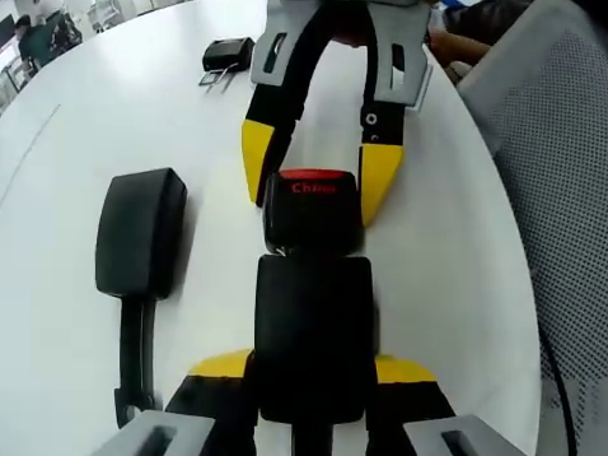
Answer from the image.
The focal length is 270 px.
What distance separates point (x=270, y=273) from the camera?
10.8 centimeters

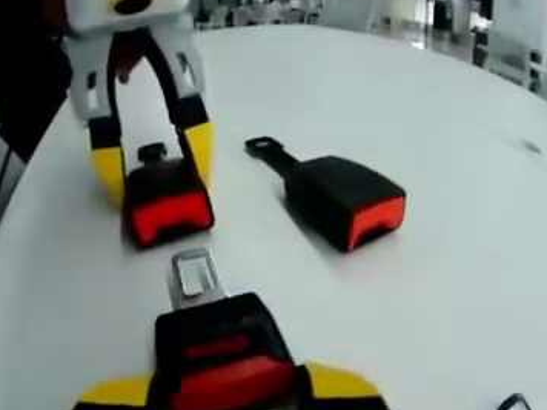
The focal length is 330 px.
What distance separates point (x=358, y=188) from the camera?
18.3 centimeters

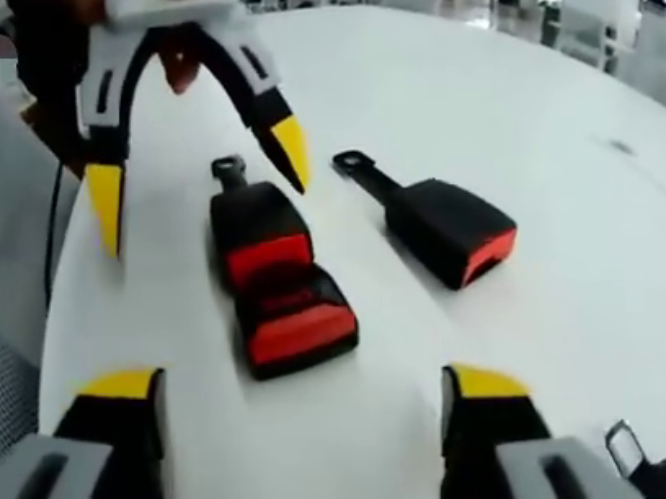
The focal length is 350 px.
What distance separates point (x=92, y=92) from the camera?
14.0 centimeters

